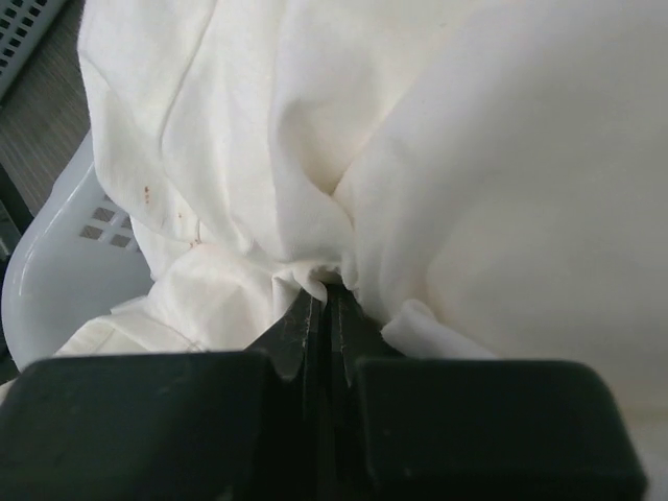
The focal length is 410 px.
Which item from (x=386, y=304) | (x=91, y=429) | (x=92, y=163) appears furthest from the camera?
(x=92, y=163)

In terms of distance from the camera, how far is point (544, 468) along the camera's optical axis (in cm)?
2.9

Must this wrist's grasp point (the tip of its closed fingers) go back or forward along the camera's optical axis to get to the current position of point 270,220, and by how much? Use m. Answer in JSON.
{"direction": "back", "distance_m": 0.031}

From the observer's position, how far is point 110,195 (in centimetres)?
14.9

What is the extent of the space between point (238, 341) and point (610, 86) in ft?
0.434

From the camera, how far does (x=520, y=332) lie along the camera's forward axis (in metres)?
0.111

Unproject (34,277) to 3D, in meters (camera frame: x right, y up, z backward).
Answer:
(-0.130, -0.012, -0.175)

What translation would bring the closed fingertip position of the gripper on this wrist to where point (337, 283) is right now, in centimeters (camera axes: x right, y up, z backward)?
(0.3, 0.8, 2.2)

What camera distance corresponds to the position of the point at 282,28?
0.123m

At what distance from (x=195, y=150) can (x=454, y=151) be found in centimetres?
8.1

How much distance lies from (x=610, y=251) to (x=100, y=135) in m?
0.167

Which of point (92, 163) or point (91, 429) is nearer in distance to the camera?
point (91, 429)

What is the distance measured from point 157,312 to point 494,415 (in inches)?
5.68

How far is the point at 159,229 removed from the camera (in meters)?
0.151

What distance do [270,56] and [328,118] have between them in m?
0.027

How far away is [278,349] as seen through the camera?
88mm

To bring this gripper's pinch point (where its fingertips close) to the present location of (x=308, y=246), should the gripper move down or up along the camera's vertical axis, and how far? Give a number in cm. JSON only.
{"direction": "up", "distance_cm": 1.9}

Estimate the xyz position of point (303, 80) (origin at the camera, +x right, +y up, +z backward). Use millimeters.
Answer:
(-9, 49, -117)

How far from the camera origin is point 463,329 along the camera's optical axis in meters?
0.111

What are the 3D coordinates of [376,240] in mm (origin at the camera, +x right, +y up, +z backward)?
(11, 3, -112)

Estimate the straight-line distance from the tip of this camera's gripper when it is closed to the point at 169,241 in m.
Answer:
0.064

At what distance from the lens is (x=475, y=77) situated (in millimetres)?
112

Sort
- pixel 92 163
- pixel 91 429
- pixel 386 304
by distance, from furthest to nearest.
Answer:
pixel 92 163
pixel 386 304
pixel 91 429

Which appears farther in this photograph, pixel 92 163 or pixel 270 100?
pixel 92 163

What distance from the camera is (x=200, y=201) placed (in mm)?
134
